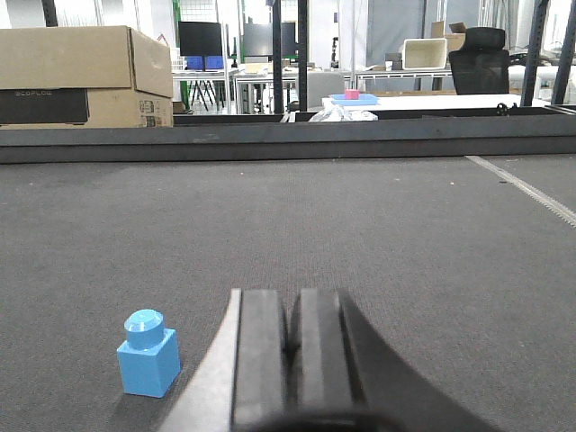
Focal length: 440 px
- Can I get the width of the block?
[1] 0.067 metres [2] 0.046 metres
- 2
